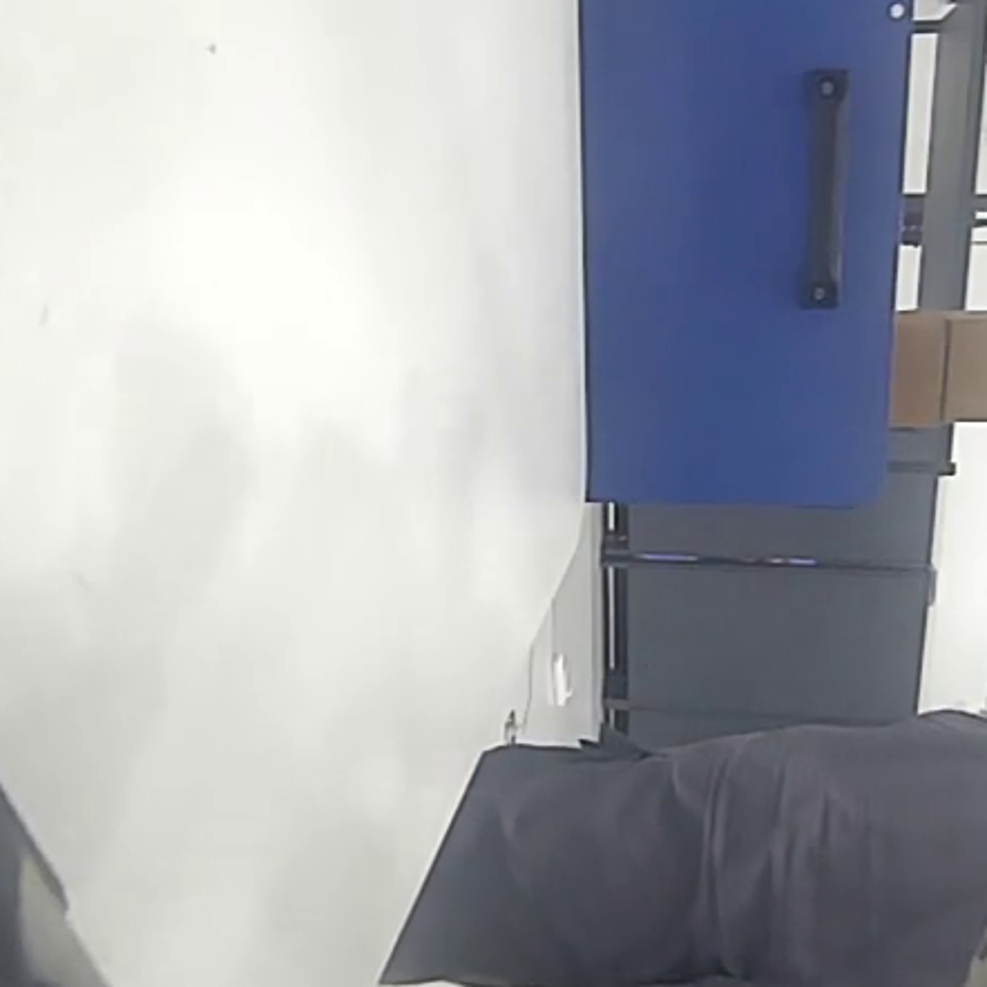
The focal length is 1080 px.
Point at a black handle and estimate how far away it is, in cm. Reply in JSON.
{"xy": [818, 289], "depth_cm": 65.7}
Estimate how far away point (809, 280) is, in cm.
65.2
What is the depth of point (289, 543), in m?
0.229
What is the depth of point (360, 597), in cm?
27.2
